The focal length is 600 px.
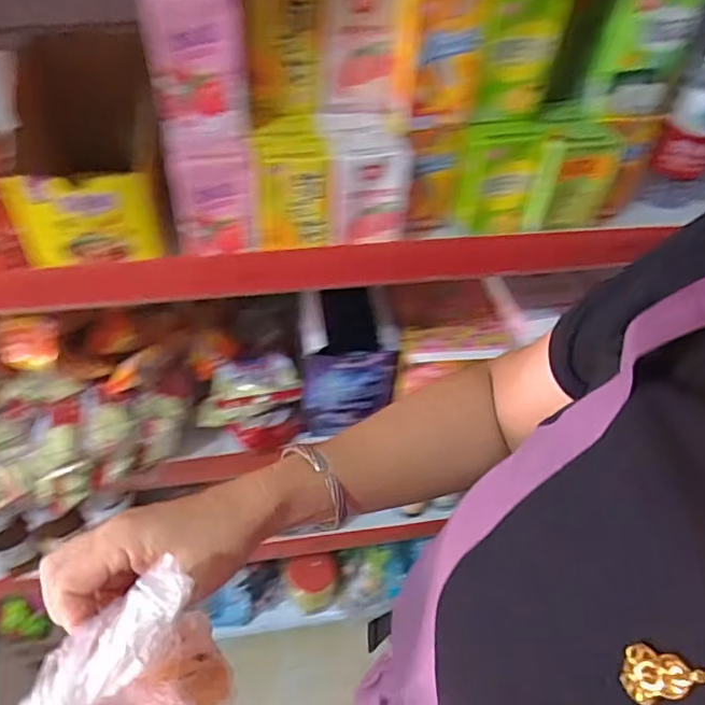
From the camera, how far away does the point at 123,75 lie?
0.592 meters

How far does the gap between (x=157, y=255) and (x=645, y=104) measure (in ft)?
1.581

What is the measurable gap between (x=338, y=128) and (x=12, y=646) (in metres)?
1.049

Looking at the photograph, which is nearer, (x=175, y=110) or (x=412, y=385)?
(x=175, y=110)

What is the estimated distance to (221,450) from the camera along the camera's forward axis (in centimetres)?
76.8

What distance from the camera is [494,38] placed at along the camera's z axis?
20.81 inches

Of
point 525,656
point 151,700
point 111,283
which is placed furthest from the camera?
point 111,283

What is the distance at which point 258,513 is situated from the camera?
0.342 meters

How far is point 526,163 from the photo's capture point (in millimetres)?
576

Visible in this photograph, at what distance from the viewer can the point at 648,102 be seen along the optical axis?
60.3cm

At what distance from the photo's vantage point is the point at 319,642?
1.243 m

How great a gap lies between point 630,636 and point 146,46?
19.65 inches

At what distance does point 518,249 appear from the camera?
606 millimetres

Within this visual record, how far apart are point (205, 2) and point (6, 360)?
431 millimetres

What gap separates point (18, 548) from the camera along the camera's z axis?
0.854 metres

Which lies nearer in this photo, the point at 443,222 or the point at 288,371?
the point at 443,222

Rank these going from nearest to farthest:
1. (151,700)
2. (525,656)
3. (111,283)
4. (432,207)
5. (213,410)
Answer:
(525,656), (151,700), (111,283), (432,207), (213,410)

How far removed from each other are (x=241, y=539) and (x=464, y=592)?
5.12 inches

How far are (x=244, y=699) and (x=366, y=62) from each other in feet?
3.724

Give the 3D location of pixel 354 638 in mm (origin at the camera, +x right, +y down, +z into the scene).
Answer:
(5, 621, 1255)

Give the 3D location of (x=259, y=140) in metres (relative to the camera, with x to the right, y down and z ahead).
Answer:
(-0.081, -0.182, 0.530)

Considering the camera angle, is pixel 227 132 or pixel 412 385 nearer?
pixel 227 132

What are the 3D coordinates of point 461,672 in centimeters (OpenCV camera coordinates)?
(4.8, 14.1, 25.5)
